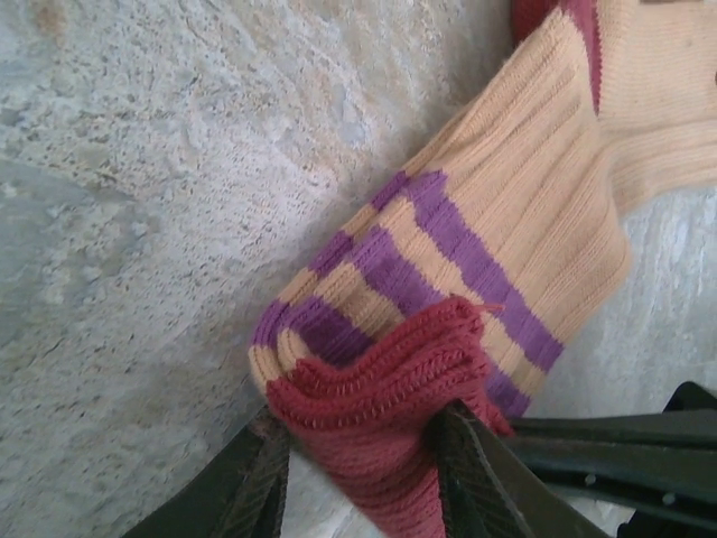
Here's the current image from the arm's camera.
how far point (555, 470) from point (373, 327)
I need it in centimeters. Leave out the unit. 5.7
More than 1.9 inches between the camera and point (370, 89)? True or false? true
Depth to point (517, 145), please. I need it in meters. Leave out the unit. 0.121
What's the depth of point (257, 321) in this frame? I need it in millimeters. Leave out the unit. 95
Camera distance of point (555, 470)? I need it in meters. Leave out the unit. 0.105
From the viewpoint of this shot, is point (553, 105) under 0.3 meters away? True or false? true
